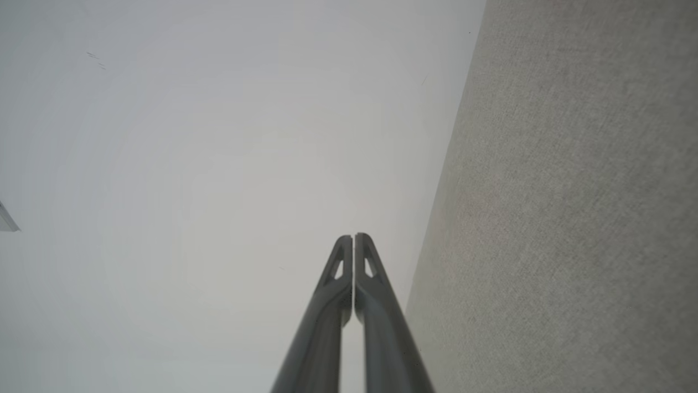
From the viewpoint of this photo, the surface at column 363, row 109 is 0.551 metres away.
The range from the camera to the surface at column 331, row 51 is 0.494 metres.
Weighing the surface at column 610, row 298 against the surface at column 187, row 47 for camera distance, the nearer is the surface at column 610, row 298.
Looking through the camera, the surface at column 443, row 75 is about 0.527 metres away.
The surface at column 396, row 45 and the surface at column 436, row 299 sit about 0.442 metres from each other.
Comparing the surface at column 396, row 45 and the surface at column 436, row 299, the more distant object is the surface at column 396, row 45.
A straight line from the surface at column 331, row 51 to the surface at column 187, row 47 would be 0.251 metres long.
